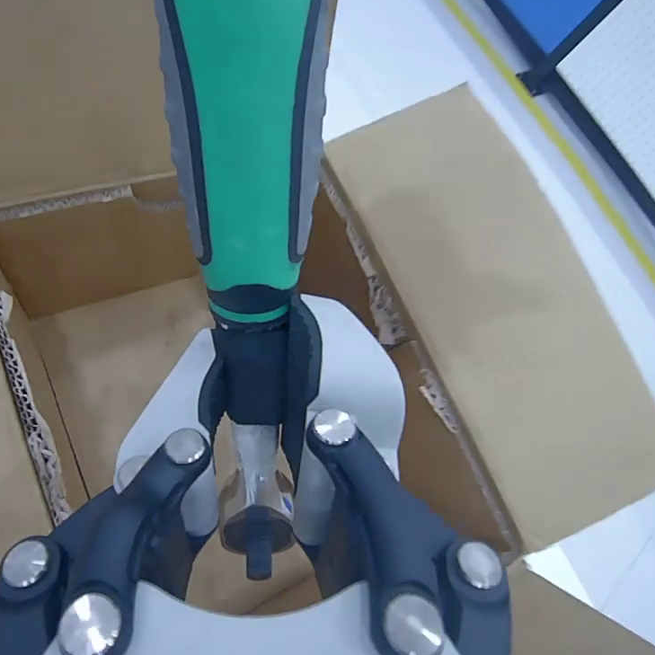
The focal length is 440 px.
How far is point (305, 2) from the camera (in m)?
0.07
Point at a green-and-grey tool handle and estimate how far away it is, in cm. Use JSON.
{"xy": [243, 4], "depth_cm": 6.4}
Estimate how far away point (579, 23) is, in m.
1.68
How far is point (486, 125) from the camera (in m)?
0.30
